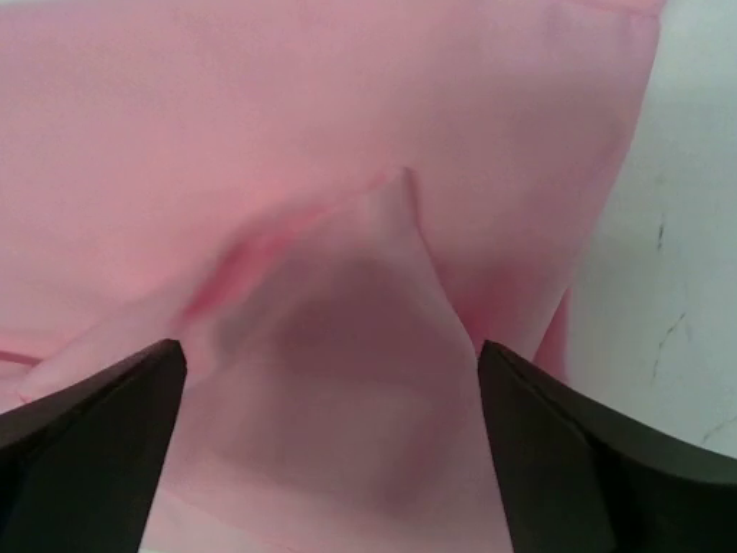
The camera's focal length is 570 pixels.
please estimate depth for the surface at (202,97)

About 0.184 meters

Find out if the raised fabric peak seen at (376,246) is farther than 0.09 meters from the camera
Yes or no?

Yes

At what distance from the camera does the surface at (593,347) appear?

About 0.194 meters

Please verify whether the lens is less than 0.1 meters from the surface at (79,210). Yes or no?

No

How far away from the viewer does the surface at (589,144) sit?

About 0.173 meters

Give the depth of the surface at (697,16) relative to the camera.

About 0.164 meters

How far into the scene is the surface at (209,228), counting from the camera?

About 0.193 meters

